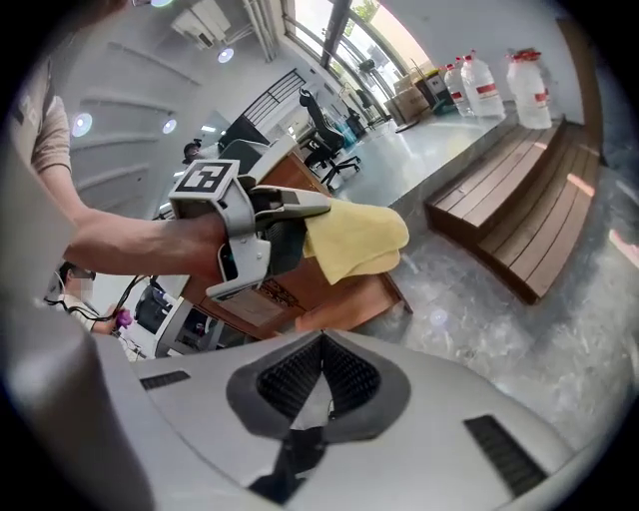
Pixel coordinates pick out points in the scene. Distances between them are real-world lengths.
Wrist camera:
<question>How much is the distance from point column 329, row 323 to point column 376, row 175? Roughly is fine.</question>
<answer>115cm</answer>
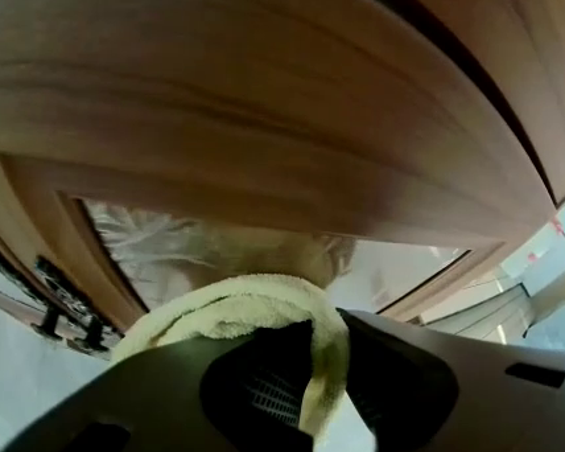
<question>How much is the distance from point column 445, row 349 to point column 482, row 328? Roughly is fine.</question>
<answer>124cm</answer>
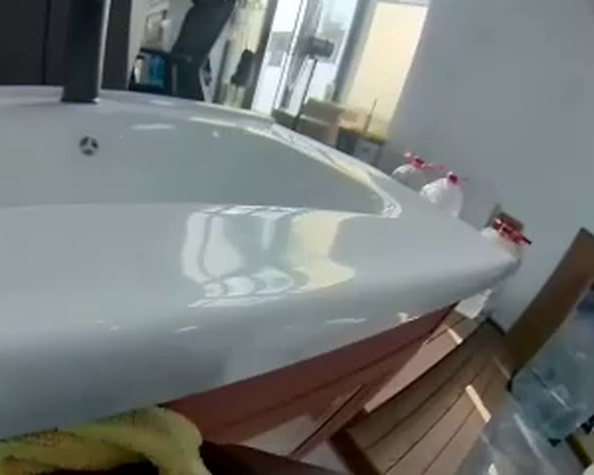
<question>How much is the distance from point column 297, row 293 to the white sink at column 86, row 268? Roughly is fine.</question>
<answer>6cm</answer>
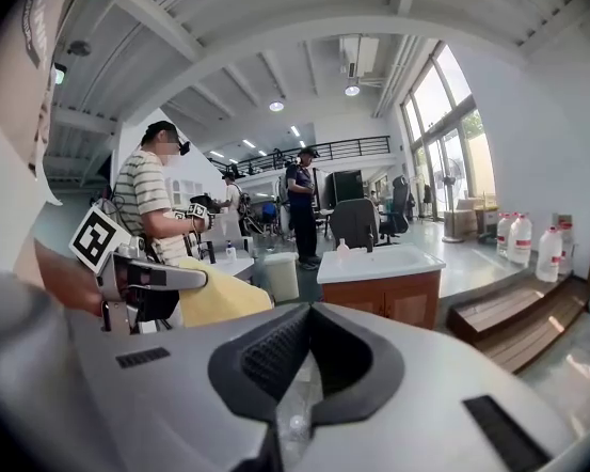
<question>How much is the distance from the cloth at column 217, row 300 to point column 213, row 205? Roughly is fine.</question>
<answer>190cm</answer>
